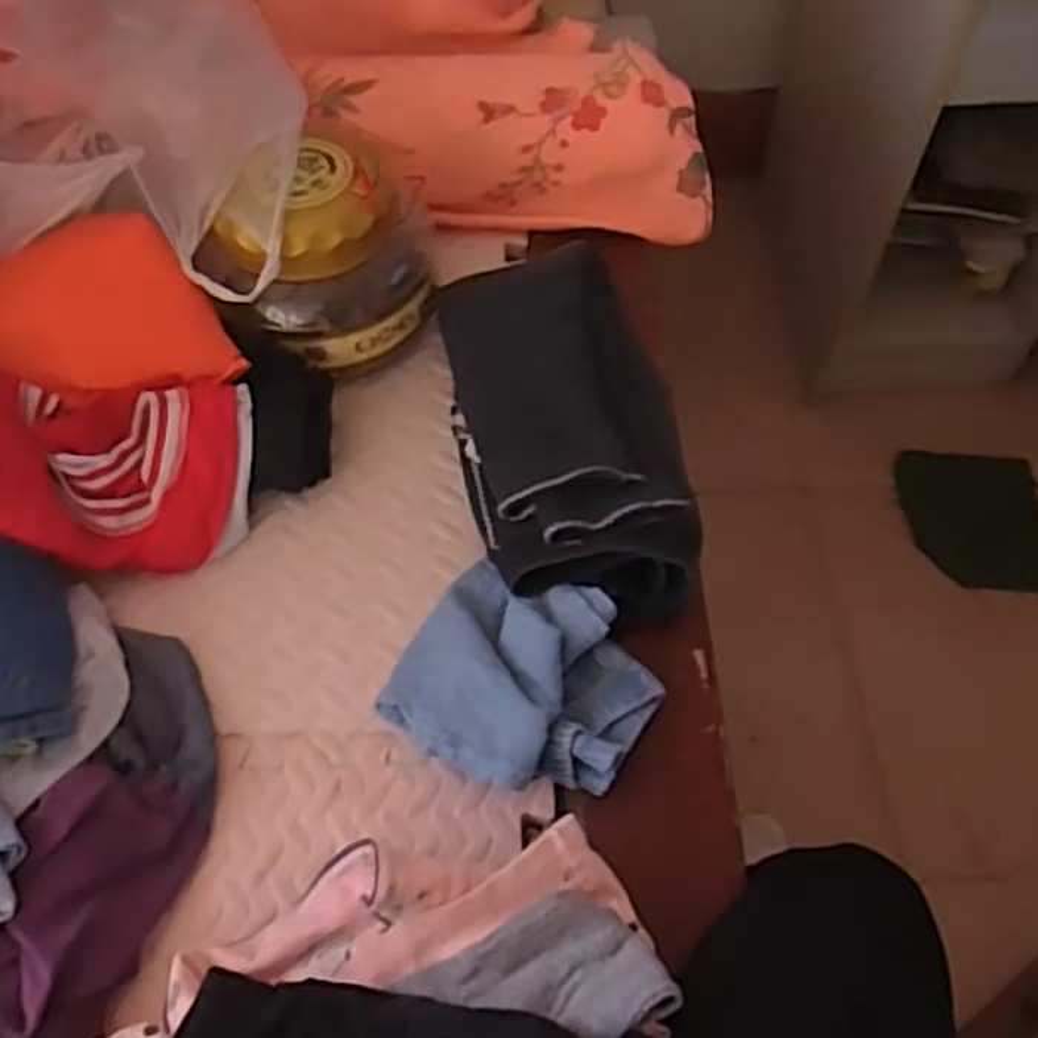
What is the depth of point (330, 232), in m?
0.735
